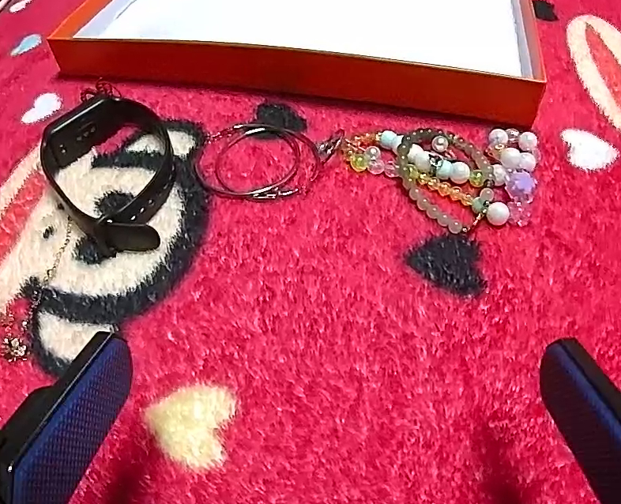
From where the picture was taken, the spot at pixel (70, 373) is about 9 centimetres away.
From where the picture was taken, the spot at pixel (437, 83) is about 22 centimetres away.
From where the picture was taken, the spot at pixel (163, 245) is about 20 centimetres away.
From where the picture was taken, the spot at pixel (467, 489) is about 13 centimetres away.
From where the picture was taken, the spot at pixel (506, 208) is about 19 centimetres away.
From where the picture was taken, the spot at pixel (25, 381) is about 16 centimetres away.
